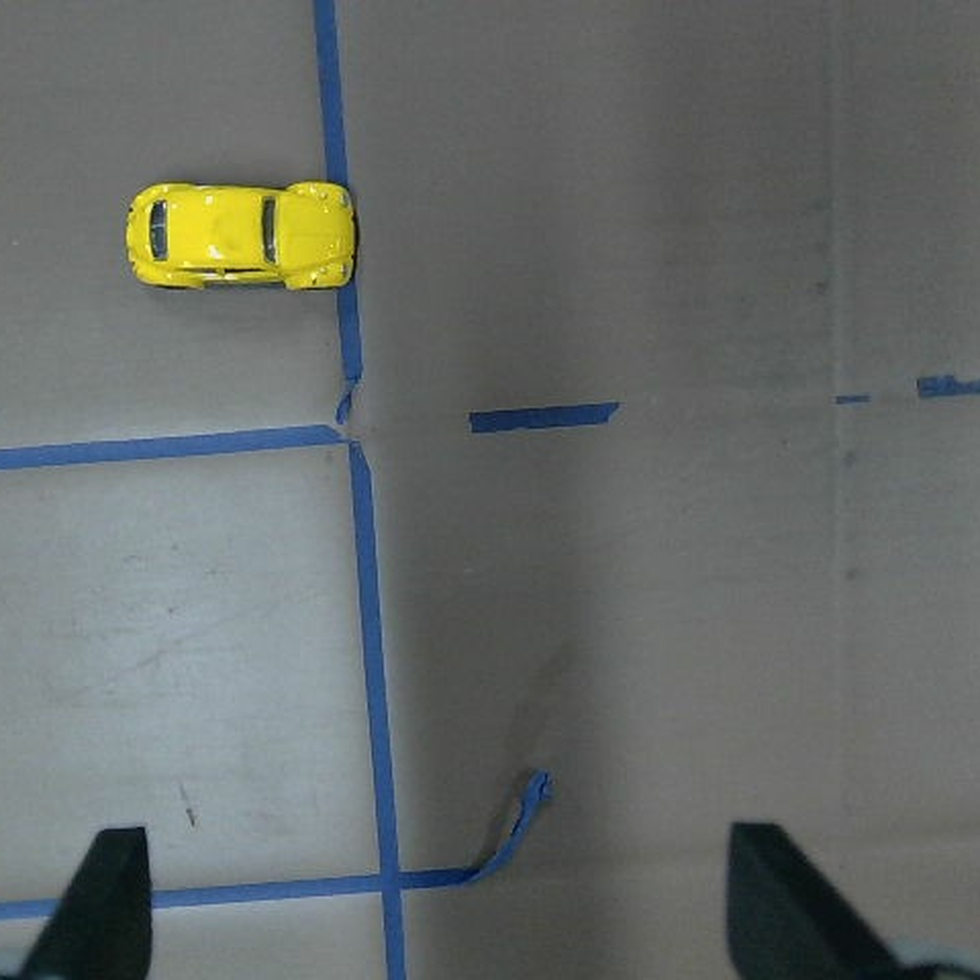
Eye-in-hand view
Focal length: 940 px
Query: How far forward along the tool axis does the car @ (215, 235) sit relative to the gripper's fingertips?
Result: roughly 280 millimetres
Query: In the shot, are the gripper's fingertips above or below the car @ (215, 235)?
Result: below
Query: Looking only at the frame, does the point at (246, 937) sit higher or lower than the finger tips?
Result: lower
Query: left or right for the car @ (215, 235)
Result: left
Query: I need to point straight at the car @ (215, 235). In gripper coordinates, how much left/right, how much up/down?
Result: left 82 millimetres / up 145 millimetres
